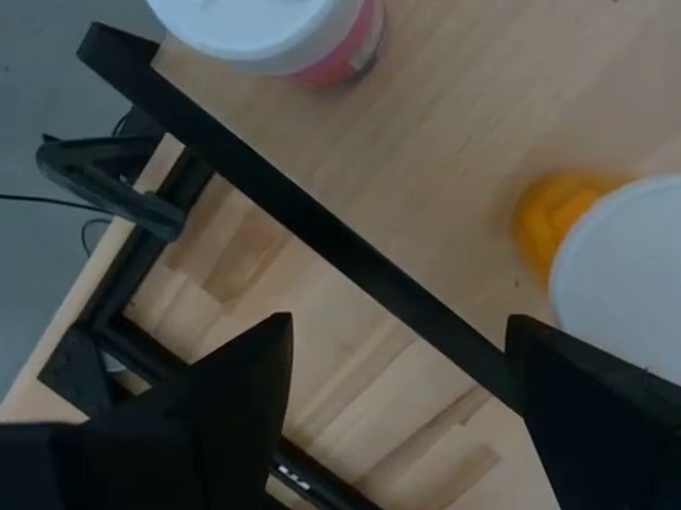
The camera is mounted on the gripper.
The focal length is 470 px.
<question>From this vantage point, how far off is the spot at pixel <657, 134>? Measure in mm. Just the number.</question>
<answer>138</answer>
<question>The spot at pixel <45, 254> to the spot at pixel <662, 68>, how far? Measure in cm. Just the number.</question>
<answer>146.3</answer>
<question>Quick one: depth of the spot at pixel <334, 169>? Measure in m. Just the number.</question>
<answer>0.158</answer>
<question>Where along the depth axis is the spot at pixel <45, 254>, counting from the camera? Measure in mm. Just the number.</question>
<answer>1294</answer>
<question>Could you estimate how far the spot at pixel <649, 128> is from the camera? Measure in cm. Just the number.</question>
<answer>13.8</answer>
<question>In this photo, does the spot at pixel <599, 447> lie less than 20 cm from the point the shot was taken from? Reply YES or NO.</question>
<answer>YES</answer>
